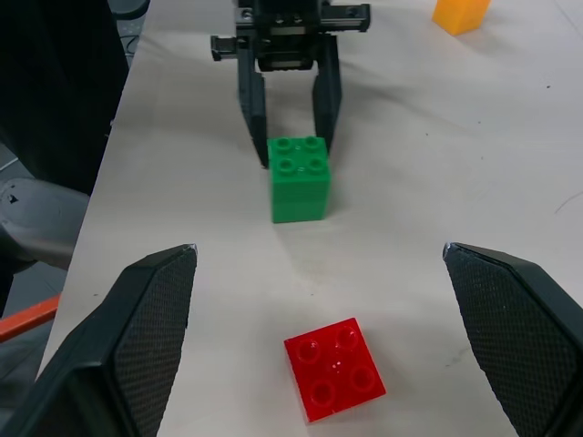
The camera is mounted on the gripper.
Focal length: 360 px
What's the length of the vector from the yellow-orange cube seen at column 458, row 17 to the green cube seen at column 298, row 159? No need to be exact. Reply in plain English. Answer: The estimated distance from the green cube seen at column 298, row 159 to the yellow-orange cube seen at column 458, row 17 is 21 cm.
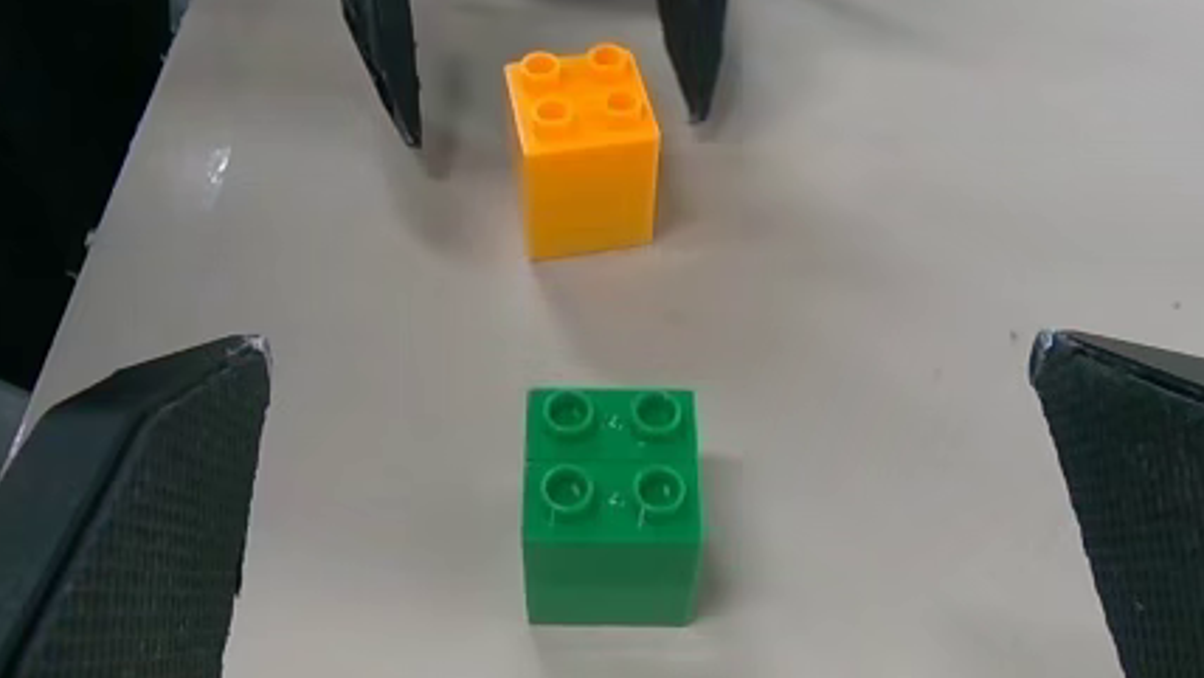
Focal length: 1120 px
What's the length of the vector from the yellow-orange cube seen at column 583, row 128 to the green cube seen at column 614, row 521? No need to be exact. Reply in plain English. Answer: The estimated distance from the green cube seen at column 614, row 521 to the yellow-orange cube seen at column 583, row 128 is 9 cm.
